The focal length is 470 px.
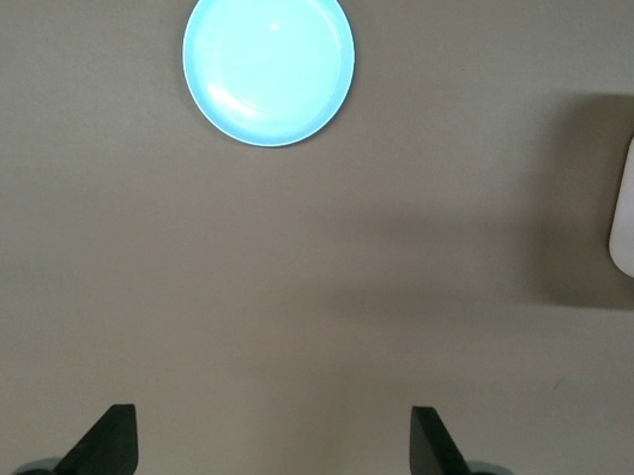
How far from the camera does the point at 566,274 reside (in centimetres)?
59.0

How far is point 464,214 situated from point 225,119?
30.3cm

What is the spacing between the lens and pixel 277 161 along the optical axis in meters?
0.55

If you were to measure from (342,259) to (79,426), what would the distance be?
413mm

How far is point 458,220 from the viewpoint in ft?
1.87

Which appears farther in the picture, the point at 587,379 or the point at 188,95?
the point at 587,379

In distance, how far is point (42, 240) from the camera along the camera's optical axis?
0.55 m

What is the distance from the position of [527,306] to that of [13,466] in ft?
2.35

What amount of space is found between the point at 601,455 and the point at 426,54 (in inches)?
23.13

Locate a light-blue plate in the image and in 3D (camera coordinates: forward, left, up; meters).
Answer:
(269, 55), at (0.518, 0.053, 0.200)

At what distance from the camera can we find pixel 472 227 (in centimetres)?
57.2

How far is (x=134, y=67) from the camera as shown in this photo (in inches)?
20.36

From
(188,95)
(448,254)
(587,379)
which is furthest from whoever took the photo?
(587,379)

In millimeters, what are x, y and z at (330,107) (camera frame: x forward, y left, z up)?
(524, -14, 145)

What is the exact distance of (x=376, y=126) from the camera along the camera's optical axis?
544 millimetres

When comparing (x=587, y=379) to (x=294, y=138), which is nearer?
(x=294, y=138)

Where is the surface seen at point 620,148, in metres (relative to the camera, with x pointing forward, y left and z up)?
(0.564, -0.360, 0.106)

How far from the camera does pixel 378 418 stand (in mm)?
614
